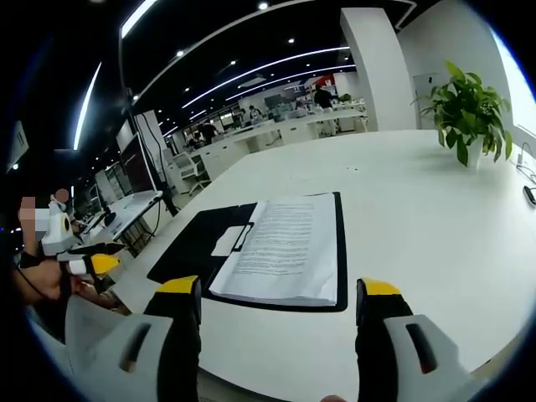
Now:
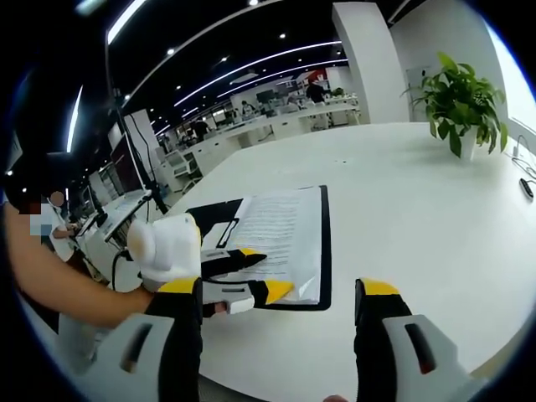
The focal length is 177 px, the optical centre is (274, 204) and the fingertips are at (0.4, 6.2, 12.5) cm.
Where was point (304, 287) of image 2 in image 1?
[321, 289]
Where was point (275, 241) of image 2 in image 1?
[291, 244]
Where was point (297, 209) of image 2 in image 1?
[312, 214]
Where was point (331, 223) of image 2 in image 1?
[345, 228]
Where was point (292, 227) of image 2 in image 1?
[308, 231]
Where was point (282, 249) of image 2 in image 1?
[299, 252]
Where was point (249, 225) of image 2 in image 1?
[264, 229]
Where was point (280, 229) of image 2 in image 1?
[295, 233]
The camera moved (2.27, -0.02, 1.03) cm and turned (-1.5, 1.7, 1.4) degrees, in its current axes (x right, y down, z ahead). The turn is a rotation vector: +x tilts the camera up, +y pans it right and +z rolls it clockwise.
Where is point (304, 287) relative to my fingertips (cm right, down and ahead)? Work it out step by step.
Match in image 1: (321, 289)
Lens distortion: too large to triangulate
Estimated depth ≈ 21.4 cm
Right of the camera ≈ 4.0 cm
Down from the camera ≈ 11.0 cm
Offset = (right, down, depth) − fingertips = (4.0, 11.0, 21.4) − (0.4, 6.2, 12.5) = (3.6, 4.8, 8.9) cm
Would closing now pinch that exact spot? no
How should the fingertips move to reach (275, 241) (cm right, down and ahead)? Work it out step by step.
Match in image 1: (291, 244)
Lens distortion: small
Without the rotation = (291, 244) rotated by (1.5, -1.7, -1.4) degrees = (287, 239)
Shift in x = 287 − 275 = 12 px
Pixels from centre = 287 − 274 = 13 px
Depth = (focal length × move right − pixels from centre × move ahead) ÷ shift = (177 × 2.27 − 13 × 1.03) ÷ 12 = (401.79 − 13.39) ÷ 12 = 388.4 ÷ 12 = 32.4 cm
Right of the camera ≈ 0.0 cm
Down from the camera ≈ 6.9 cm
Offset = (right, down, depth) − fingertips = (0.0, 6.9, 32.4) − (0.4, 6.2, 12.5) = (-0.4, 0.7, 19.9) cm
Would closing now pinch that exact spot? no
